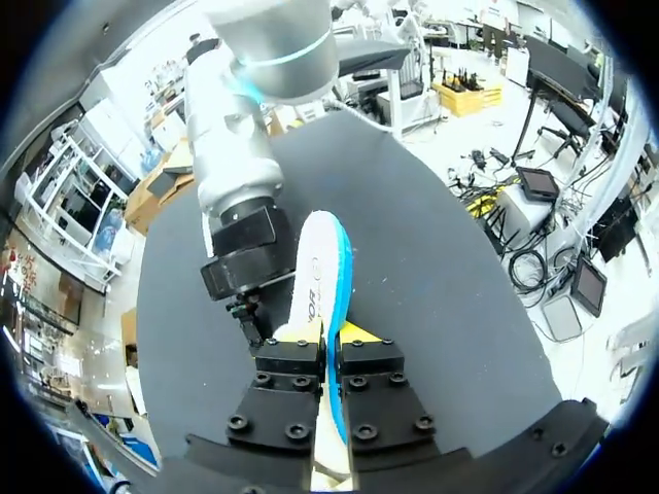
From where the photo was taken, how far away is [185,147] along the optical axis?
3.546ft

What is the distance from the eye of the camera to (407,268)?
0.842 feet

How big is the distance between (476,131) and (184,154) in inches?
87.58

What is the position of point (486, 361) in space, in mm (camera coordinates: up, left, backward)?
(-138, -177, -173)

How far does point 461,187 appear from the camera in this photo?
1.163 metres

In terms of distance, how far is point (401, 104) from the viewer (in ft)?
4.189

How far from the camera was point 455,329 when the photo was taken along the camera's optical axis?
8.05 inches

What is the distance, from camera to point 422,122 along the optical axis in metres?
1.472

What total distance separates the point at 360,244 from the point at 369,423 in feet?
0.811

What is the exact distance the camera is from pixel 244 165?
178 millimetres

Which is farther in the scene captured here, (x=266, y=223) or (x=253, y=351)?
(x=253, y=351)

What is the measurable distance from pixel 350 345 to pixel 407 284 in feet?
0.591

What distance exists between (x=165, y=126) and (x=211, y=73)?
3657 mm

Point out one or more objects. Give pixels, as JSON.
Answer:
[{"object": "insole", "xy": [320, 279]}]

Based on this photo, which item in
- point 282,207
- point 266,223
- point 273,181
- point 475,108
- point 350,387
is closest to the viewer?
point 350,387

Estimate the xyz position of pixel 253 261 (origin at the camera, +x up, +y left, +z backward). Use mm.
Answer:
(-14, 55, -147)

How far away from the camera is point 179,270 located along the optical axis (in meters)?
0.359

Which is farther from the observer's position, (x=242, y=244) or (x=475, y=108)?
(x=475, y=108)
